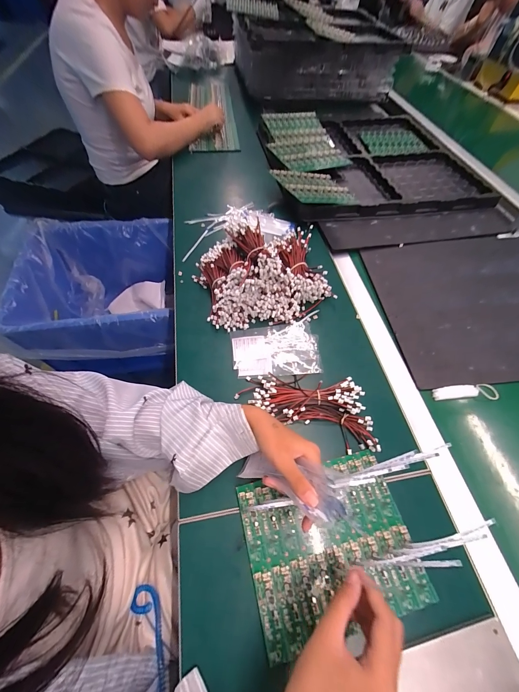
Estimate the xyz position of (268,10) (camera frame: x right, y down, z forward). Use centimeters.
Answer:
(3.2, -123.8, 97.0)

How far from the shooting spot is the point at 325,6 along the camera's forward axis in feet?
3.314

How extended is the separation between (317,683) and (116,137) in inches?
44.40

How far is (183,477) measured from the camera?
1.028 ft

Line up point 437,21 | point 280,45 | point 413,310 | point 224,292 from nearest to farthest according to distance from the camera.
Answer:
point 224,292 < point 413,310 < point 280,45 < point 437,21

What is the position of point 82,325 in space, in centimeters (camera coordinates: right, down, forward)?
(-44.0, -5.0, 65.3)

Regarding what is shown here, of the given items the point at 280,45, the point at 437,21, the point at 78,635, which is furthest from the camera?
the point at 437,21

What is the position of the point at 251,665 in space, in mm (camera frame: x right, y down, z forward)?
(-8, 328, 270)

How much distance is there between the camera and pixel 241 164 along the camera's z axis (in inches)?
29.89

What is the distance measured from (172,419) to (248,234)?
34.8cm

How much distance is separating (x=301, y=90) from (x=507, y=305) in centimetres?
98.9

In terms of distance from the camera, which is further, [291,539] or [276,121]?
[276,121]

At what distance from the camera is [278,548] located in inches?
12.54

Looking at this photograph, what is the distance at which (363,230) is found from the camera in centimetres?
62.0

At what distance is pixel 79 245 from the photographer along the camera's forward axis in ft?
2.824

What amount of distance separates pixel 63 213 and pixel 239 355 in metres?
1.254

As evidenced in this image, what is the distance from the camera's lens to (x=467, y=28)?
131.5 centimetres

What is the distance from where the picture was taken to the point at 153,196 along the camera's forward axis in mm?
931

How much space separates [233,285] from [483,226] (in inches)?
25.06

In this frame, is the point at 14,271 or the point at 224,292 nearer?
the point at 224,292

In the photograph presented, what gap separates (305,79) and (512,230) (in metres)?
0.816

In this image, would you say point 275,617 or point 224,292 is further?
point 224,292

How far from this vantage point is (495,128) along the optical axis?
109.5 cm
